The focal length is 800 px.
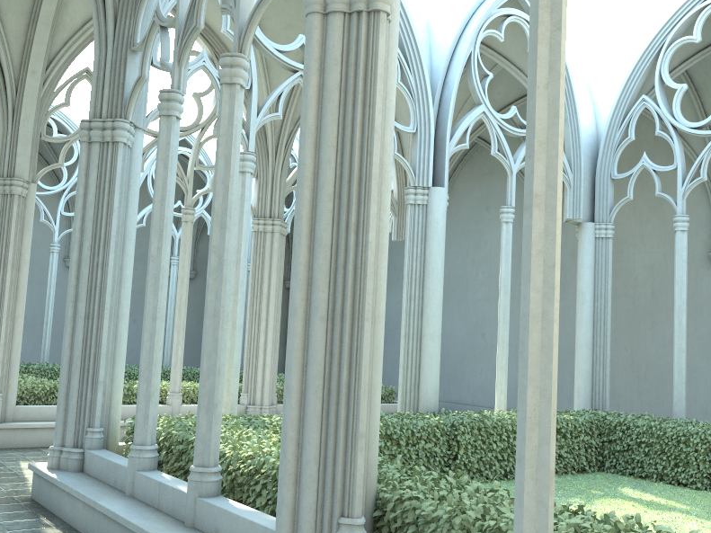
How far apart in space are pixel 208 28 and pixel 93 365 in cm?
822

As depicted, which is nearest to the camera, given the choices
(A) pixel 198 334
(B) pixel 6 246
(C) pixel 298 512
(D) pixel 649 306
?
(C) pixel 298 512

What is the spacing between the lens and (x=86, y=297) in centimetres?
851

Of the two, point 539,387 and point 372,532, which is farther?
point 372,532

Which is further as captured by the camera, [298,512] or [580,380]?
[580,380]

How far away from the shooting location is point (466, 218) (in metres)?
22.5

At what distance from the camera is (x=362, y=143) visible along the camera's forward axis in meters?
4.81

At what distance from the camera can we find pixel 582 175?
1328cm

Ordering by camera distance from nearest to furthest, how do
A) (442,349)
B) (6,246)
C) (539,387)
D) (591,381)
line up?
1. (539,387)
2. (6,246)
3. (591,381)
4. (442,349)

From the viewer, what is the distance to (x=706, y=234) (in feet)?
54.1

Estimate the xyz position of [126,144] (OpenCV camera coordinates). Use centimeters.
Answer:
(-248, -132, 871)

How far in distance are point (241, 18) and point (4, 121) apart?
7.59m

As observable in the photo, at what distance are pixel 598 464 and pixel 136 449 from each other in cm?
734

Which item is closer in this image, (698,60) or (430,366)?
(430,366)

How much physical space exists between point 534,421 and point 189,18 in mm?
5479

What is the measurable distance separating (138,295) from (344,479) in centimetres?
2324

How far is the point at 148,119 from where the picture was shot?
9.06 metres

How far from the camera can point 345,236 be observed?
4.77 metres

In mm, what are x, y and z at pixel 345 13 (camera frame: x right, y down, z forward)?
(-60, -1565, 4921)

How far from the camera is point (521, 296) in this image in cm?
359

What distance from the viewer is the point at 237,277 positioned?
9646 millimetres

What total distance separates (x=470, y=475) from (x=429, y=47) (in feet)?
21.4

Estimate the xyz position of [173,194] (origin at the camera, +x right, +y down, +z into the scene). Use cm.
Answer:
(-170, -67, 749)
